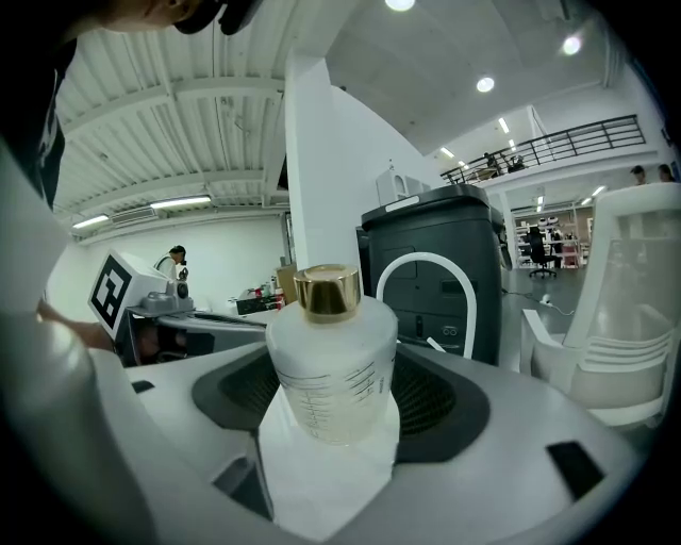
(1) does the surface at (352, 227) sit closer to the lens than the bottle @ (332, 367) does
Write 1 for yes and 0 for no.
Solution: 0
